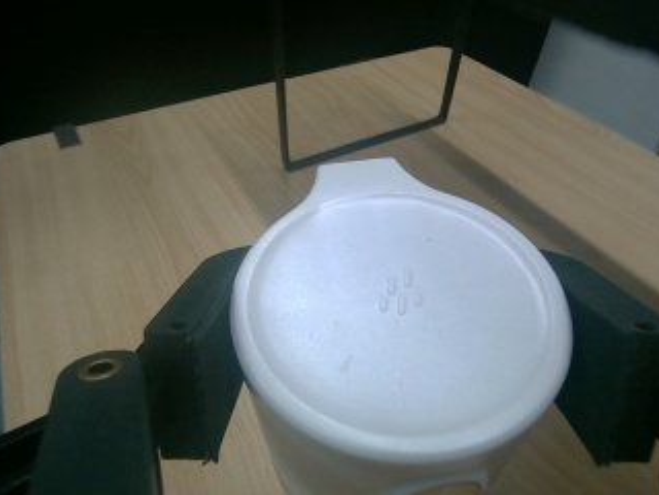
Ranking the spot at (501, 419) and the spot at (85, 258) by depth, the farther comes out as the spot at (85, 258).
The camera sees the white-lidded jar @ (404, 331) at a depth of 8.0 centimetres.
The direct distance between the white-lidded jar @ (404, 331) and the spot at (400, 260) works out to 1.7 centimetres.
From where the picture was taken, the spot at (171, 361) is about 7.3 centimetres away.
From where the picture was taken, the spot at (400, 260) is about 9.1 centimetres away.
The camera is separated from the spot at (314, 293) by 8.6 centimetres.
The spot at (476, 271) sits 8.8 centimetres from the camera.
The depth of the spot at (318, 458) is 7.2 centimetres.
